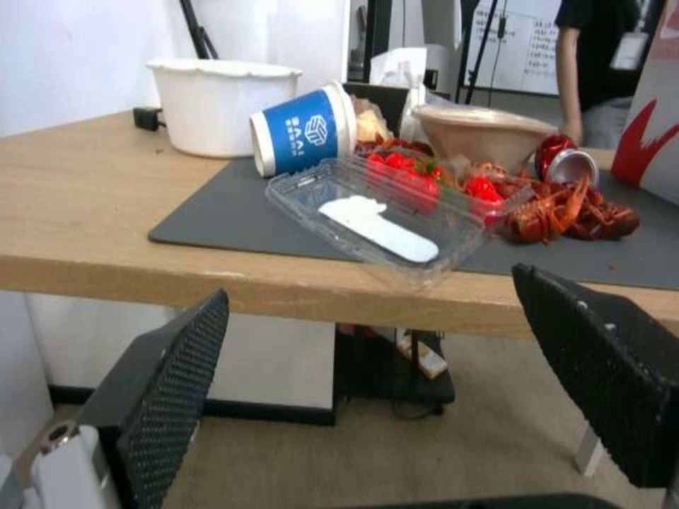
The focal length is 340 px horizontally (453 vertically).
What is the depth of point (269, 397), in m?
1.079
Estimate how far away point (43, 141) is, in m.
0.480
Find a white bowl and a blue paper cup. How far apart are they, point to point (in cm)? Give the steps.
White bowl: at (482, 135), depth ≈ 40.8 cm
Blue paper cup: at (308, 129), depth ≈ 39.7 cm
Offset in the image plane ≈ 20.7 cm
Depth offset = 40.8 - 39.7 = 1.1 cm
Distance = √(offset in the image plane² + depth offset²) = √(20.7² + 1.1²) = 20.7 cm
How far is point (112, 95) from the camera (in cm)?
80.2
